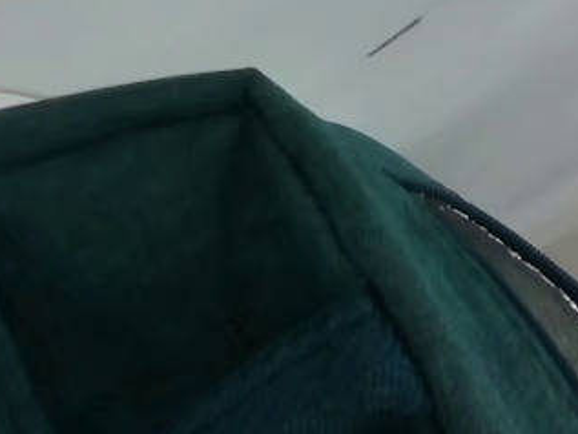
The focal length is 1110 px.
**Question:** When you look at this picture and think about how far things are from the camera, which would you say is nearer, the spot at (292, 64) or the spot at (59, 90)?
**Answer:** Looks like the spot at (59, 90).

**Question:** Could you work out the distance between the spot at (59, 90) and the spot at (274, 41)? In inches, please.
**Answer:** Roughly 5.5 in.

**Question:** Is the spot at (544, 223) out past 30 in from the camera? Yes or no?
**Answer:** Yes

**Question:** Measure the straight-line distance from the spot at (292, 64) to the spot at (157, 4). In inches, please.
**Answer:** I get 6.6 in.

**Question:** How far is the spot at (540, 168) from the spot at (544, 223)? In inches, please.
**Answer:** roughly 9.9 in

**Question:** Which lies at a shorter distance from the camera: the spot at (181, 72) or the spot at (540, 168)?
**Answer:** The nearer one is the spot at (181, 72).

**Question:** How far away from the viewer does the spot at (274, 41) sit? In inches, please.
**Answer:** It's about 26.6 in away.

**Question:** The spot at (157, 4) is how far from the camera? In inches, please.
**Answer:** Its depth is about 22.5 in.

